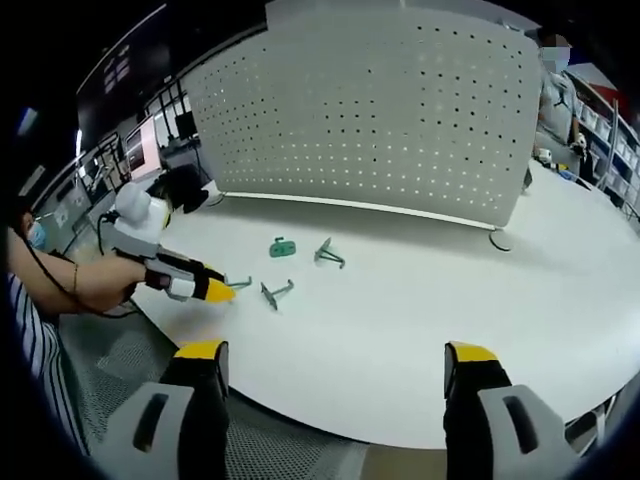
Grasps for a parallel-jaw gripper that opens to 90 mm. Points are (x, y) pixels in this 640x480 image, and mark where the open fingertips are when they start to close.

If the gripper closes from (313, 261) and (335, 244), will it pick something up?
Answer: Yes

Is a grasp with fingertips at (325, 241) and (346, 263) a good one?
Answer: Yes

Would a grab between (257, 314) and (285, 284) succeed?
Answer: Yes

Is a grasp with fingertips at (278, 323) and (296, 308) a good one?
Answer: No

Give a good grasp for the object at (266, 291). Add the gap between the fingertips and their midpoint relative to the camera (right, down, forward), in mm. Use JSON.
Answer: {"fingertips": [[262, 304], [279, 293]], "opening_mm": 29, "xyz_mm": [-82, 71, 270]}

